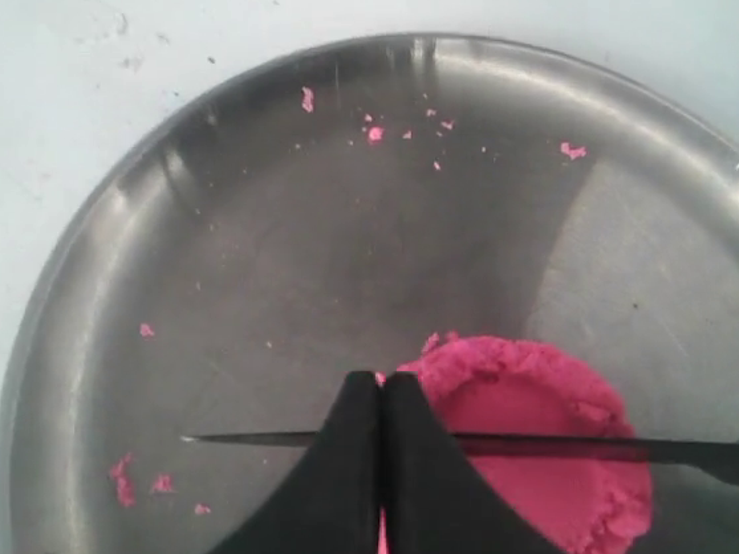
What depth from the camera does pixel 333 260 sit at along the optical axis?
0.207m

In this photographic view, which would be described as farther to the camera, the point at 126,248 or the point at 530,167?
the point at 530,167

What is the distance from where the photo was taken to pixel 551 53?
0.246 m

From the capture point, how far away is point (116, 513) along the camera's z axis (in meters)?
0.166

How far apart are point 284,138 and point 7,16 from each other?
0.372 ft

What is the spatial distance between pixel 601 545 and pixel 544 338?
0.238 feet

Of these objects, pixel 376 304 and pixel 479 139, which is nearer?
pixel 376 304

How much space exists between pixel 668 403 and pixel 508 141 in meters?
0.105

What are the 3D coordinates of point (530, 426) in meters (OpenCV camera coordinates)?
(0.036, 0.034, 0.150)

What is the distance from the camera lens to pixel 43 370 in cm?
17.3

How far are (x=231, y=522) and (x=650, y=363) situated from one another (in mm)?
133

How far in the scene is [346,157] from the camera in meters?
0.226

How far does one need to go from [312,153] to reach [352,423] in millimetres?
144

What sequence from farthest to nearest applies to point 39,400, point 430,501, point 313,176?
point 313,176 > point 39,400 > point 430,501

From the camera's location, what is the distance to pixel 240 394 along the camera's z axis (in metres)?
0.184

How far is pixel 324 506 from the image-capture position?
76 mm

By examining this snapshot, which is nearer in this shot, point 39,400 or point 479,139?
point 39,400

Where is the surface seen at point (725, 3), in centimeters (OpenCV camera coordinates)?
(16.7, -12.9, 30.4)

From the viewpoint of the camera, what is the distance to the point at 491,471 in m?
0.145

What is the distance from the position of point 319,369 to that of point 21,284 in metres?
0.089

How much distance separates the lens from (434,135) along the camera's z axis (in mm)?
236

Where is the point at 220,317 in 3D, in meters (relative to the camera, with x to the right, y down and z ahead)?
(-0.044, 0.012, 0.193)

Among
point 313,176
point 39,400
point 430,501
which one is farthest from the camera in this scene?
point 313,176
